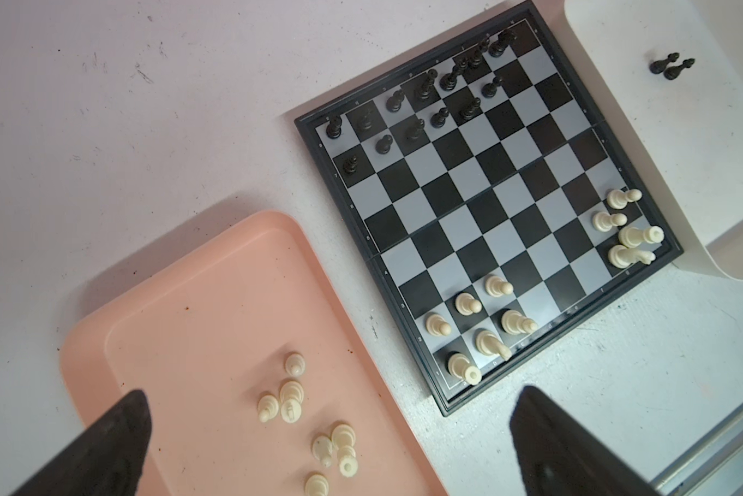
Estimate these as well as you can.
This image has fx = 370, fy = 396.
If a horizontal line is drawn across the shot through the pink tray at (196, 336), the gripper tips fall below it.
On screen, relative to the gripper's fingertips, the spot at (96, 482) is lower.
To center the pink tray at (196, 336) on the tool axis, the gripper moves 102 mm to the left and 130 mm down.
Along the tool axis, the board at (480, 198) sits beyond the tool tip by 215 mm.
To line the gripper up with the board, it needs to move 132 mm to the right.
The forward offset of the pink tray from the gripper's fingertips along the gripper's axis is 157 mm.
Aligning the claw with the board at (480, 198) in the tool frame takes 132 mm to the right and 44 mm down.
